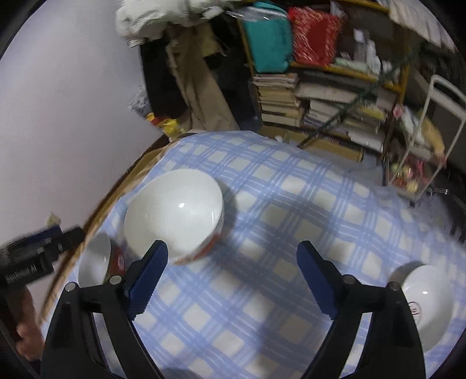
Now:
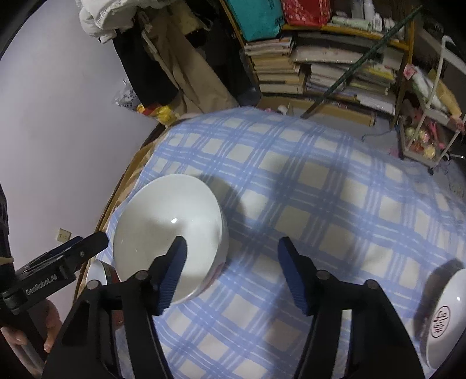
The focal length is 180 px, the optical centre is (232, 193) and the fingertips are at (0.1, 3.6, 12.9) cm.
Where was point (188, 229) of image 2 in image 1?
[189, 215]
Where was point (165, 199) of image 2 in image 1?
[176, 188]
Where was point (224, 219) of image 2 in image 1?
[223, 208]
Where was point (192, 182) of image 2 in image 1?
[203, 175]
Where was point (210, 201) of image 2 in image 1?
[215, 193]
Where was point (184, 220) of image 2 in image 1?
[188, 207]
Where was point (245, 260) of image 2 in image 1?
[234, 242]
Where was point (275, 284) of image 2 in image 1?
[256, 263]
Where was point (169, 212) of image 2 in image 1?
[178, 199]
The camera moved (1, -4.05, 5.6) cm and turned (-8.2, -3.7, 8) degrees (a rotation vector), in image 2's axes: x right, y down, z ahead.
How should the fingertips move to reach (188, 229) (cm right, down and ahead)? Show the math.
Match in image 1: (189, 215)
Lens distortion: small
Without the rotation = (189, 215) rotated by (8.2, 3.7, -8) degrees = (203, 194)
Shift in y = 194 - 229 = -35 px
Pixels from centre = 194 - 193 = 1 px
Depth = (focal length · move down - pixels from centre · move ahead) / shift = (180 · (-4.05) - 1 · 5.6) / (-35) = (-729 - 5.6) / (-35) = -734.6 / (-35) = 21.0 cm
Right of the camera ≈ -5.3 cm
Down from the camera ≈ 4.4 cm
From the fingertips = (right, down, depth) - fingertips = (-5.3, 4.4, 21.0) - (0.1, 3.6, 12.9) = (-5.4, 0.8, 8.1) cm
Would the fingertips close on that exact spot? no
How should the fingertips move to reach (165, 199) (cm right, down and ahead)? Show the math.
Match in image 1: (176, 188)
Lens distortion: small
Without the rotation = (176, 188) rotated by (8.2, 3.7, -8) degrees = (186, 169)
Shift in y = 169 - 199 = -30 px
Pixels from centre = 169 - 193 = -24 px
Depth = (focal length · move down - pixels from centre · move ahead) / shift = (180 · (-4.05) - (-24) · 5.6) / (-30) = (-729 - (-134.4)) / (-30) = -594.6 / (-30) = 19.8 cm
Right of the camera ≈ -7.7 cm
Down from the camera ≈ 0.7 cm
From the fingertips = (right, down, depth) - fingertips = (-7.7, 0.7, 19.8) - (0.1, 3.6, 12.9) = (-7.8, -2.9, 6.9) cm
Would the fingertips close on that exact spot? no
